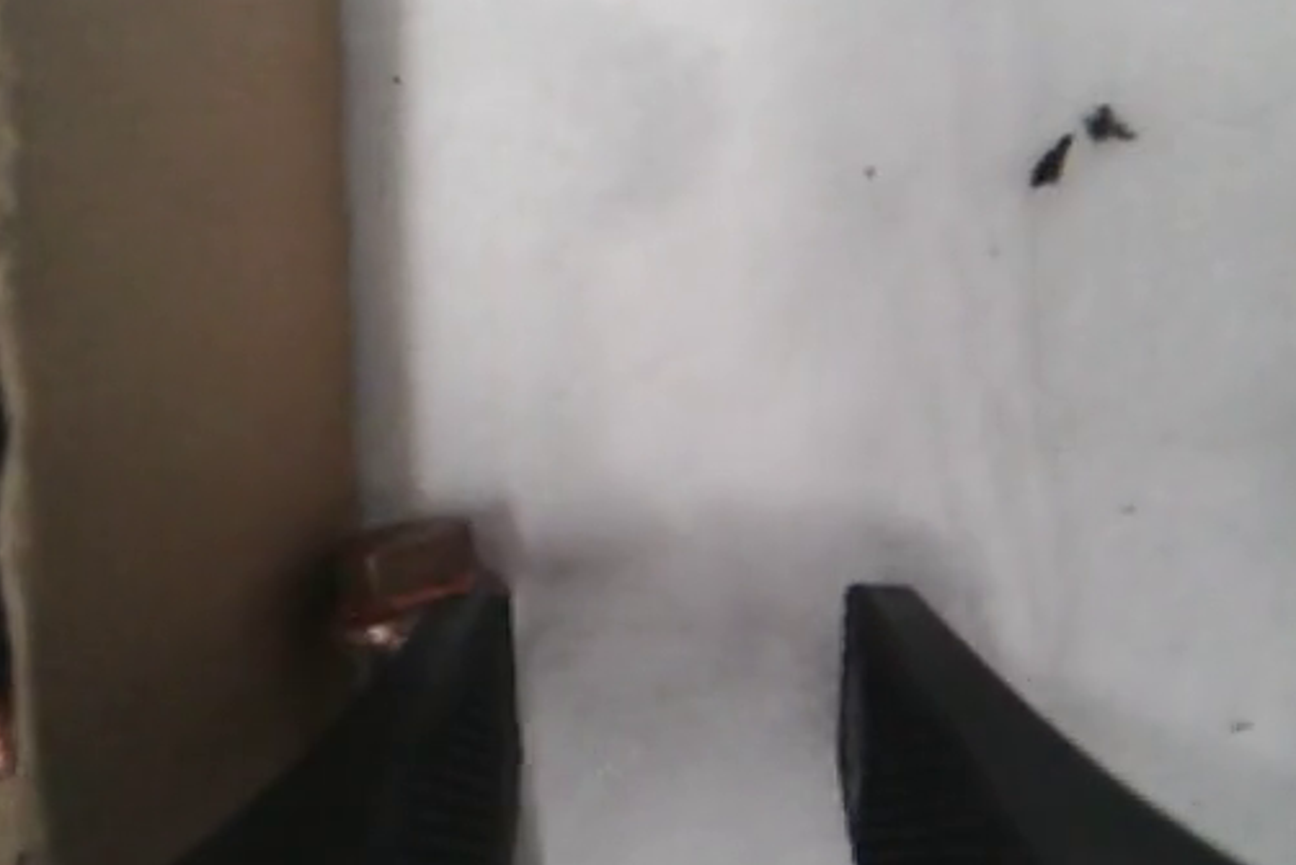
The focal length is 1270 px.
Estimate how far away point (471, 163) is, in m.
0.143
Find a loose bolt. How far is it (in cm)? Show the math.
Pixel: (404, 577)
Endpoints: (334, 612), (475, 541)
Size in the image = √((475 - 334)² + (612 - 541)²) = 158 px
True size ≈ 1.6 cm
Depth = focal length × true size / size in the image = 1270 × 1.6 / 158 = 12.9 cm
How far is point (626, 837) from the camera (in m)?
0.137
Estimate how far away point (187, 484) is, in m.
0.109
